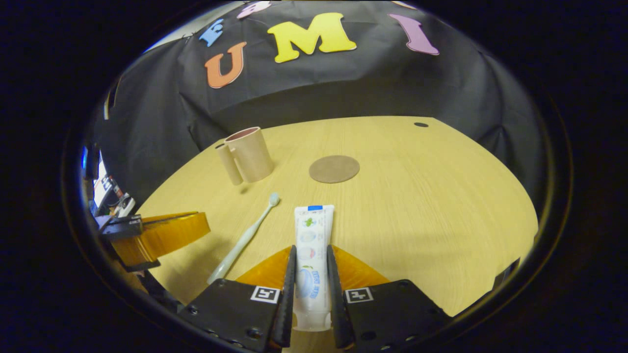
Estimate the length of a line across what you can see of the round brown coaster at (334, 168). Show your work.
Real size ≈ 9.2 cm
Edge pixels: (308, 172), (359, 165)
Apparent size = √((359 − 308)² + (172 − 165)²) = 51 px
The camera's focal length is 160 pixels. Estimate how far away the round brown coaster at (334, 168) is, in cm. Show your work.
Distance = focal length × real size / apparent size = 160 × 9.2 / 51 = 28.9 cm
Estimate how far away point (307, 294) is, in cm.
10.2
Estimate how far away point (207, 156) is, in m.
0.558
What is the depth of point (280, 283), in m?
0.079
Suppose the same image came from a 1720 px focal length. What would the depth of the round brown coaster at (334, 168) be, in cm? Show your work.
Distance = focal length × real size / apparent size = 1720 × 9.2 / 51 = 310.3 cm
